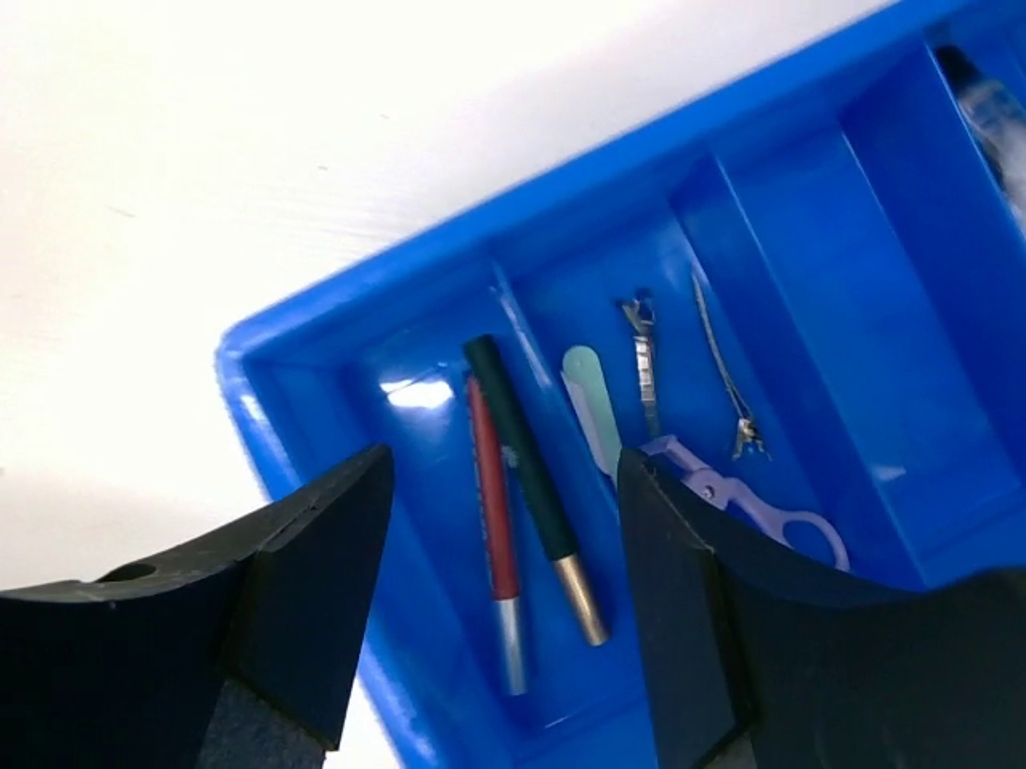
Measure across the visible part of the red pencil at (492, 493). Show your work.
Physical size ≈ 12.9 cm
Endpoints: (478, 384), (519, 692)
Size in pixels = √((519 − 478)² + (692 − 384)²) = 311 px
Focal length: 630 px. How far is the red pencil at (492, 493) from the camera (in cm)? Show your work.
Depth = focal length × physical size / size in pixels = 630 × 12.9 / 311 = 26.1 cm
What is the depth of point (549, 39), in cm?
27.1
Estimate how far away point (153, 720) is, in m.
0.061
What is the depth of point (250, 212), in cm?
26.9
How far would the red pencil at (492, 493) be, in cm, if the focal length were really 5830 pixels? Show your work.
Depth = focal length × physical size / size in pixels = 5830 × 12.9 / 311 = 241.8 cm
